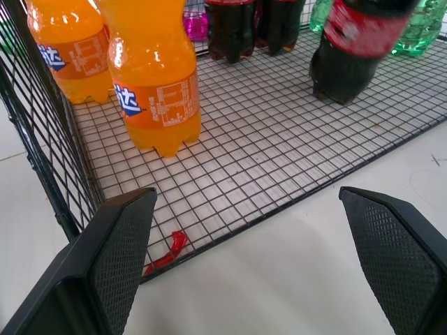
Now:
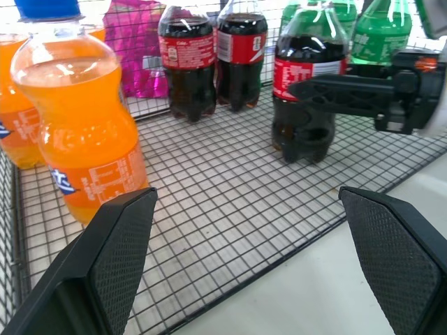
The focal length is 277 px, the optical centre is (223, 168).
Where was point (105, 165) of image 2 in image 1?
[170, 85]
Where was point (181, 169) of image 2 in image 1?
[226, 106]
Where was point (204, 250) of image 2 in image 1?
[257, 172]
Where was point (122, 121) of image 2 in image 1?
[184, 43]
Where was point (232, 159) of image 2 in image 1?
[273, 98]
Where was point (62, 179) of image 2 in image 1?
[130, 98]
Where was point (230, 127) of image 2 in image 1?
[268, 69]
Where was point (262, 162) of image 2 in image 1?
[304, 101]
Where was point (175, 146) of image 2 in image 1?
[216, 86]
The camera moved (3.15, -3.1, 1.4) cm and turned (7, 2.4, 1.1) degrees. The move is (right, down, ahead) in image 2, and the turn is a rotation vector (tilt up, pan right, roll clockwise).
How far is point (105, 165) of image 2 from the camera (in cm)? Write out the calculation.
Match in image 1: (170, 85)
Lens distortion: small
With the camera's turn undone = (170, 85) rotated by (-7, -2.4, -1.1) degrees = (158, 121)
Disparity in x = 158 − 105 = 53 px
Pixels from centre = 158 − 223 = -65 px
Depth = (focal length × move right − pixels from centre × move ahead) ÷ disparity = (277 × 3.15 − (-65) × 1.4) ÷ 53 = (872.55 − (-91)) ÷ 53 = 963.55 ÷ 53 = 18.2 cm
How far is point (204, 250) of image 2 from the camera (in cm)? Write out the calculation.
Match in image 1: (257, 172)
Lens distortion: small
With the camera's turn undone = (257, 172) rotated by (-7, -2.4, -1.1) degrees = (246, 205)
Disparity in y = 205 − 250 = -45 px
Pixels from centre = 205 − 168 = 37 px
Depth = (focal length × move down − pixels from centre × move ahead) ÷ disparity = (277 × (-3.1) − 37 × 1.4) ÷ (-45) = (-858.7 − 51.8) ÷ (-45) = -910.5 ÷ (-45) = 20.2 cm
